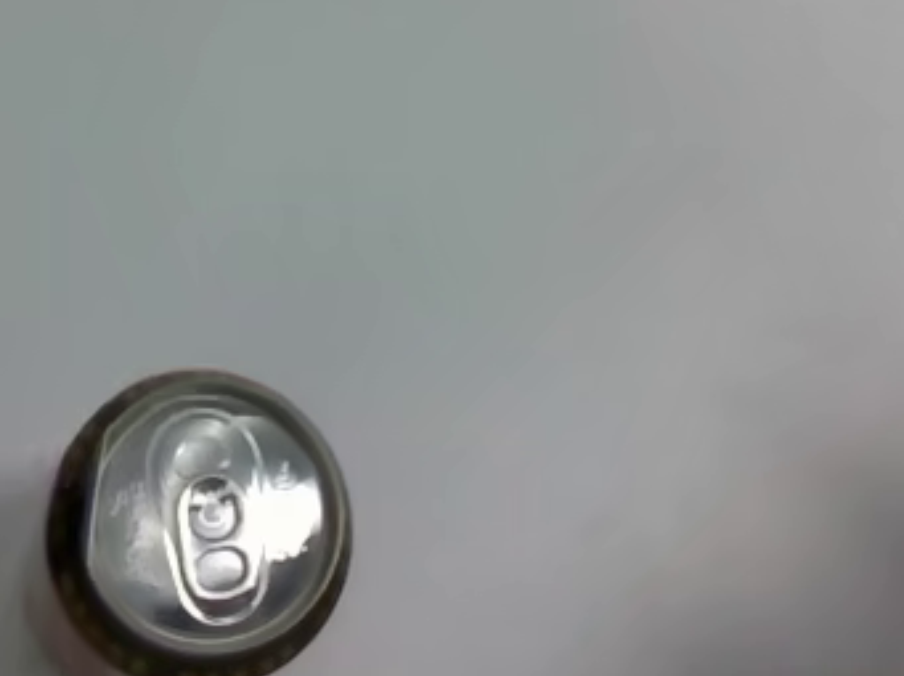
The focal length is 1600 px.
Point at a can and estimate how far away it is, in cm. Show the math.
Pixel: (194, 563)
Edges: (49, 515), (345, 577)
Size in pixels = √((345 - 49)² + (577 - 515)²) = 302 px
Real size ≈ 6.3 cm
Depth = focal length · real size / size in pixels = 1600 · 6.3 / 302 = 33.4 cm
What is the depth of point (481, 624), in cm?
45.4
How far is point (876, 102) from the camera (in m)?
0.550
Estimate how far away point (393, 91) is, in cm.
51.6
